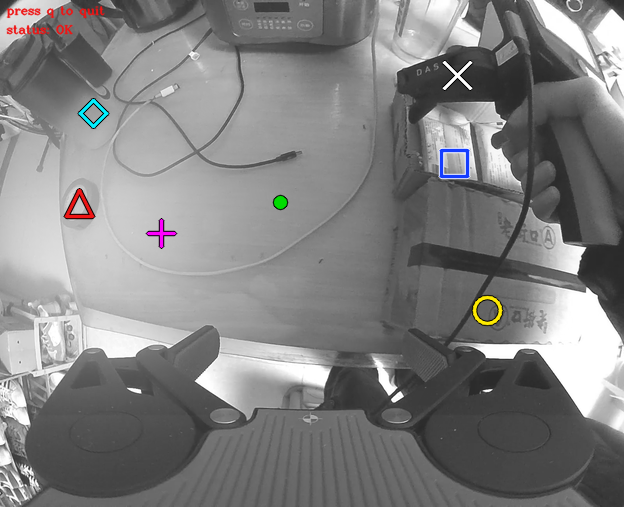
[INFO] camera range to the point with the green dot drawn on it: 31 centimetres
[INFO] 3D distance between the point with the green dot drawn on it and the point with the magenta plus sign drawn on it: 15 centimetres
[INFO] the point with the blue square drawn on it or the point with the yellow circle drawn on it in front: the point with the yellow circle drawn on it
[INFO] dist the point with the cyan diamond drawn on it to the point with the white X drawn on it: 41 centimetres
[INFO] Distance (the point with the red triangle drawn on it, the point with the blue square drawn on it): 49 centimetres
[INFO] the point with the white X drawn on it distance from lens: 15 centimetres
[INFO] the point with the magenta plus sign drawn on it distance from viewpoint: 31 centimetres
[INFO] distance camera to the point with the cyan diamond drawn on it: 26 centimetres
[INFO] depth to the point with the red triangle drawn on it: 32 centimetres
